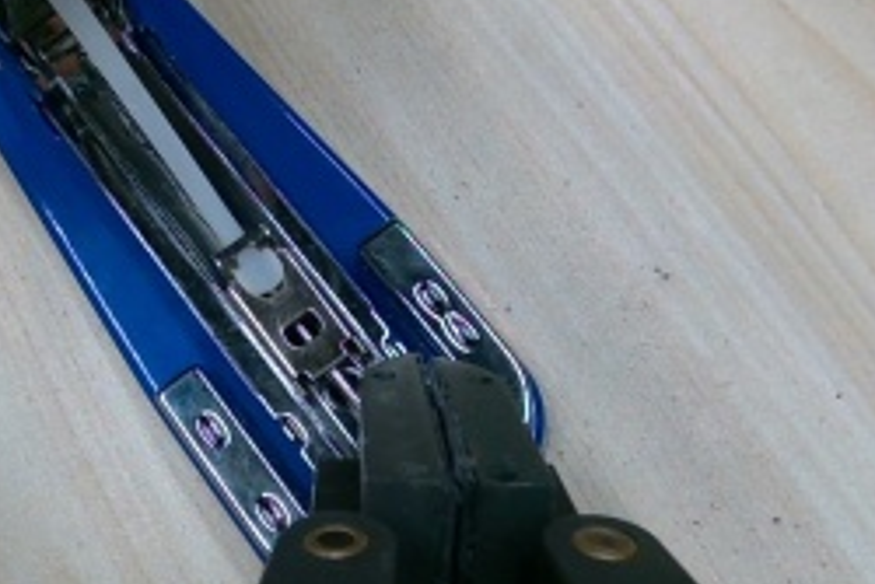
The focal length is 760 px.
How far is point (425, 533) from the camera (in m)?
0.07
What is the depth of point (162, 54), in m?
0.15
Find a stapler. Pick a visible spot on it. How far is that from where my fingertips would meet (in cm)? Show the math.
Where the fingertips would meet: at (419, 421), depth ≈ 11.2 cm
Stapler: at (260, 281), depth ≈ 13.3 cm
Forward = object depth - fingertip depth = 13.3 - 11.2 = 2.1 cm
Right of the fingertips ≈ -2.6 cm
Down from the fingertips ≈ -2.3 cm
Total distance = √(forward² + right² + down²) = √(2.1² + (-2.6)² + (-2.3)²) = 4.1 cm
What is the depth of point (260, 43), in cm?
16.4
